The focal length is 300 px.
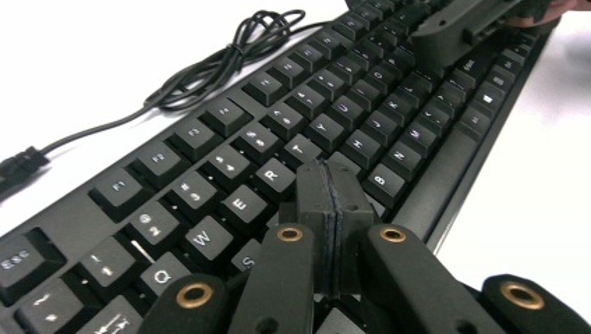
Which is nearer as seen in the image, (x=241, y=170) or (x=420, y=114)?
(x=241, y=170)

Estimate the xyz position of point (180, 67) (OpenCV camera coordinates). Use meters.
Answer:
(-0.073, -0.064, 0.192)

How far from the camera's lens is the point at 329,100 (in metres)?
0.166

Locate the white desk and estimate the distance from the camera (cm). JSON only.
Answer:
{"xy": [84, 56], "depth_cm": 18.6}

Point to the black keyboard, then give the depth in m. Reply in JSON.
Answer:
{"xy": [279, 125], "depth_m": 0.148}

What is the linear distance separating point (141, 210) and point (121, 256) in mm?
18

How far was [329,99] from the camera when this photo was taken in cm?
16.6

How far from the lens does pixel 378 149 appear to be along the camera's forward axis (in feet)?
0.490

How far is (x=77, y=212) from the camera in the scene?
115mm

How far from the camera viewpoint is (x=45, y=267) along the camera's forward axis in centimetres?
10.1

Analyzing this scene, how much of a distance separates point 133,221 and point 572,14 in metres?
0.415

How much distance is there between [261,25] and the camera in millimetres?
223

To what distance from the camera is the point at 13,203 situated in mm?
131

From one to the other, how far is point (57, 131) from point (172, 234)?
0.318 feet

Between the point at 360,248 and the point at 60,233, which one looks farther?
the point at 60,233

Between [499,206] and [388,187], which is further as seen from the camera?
[499,206]

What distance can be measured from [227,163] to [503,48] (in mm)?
222

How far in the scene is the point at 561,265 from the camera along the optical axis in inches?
5.80

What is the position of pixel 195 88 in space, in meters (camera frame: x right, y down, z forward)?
(-0.055, -0.044, 0.167)
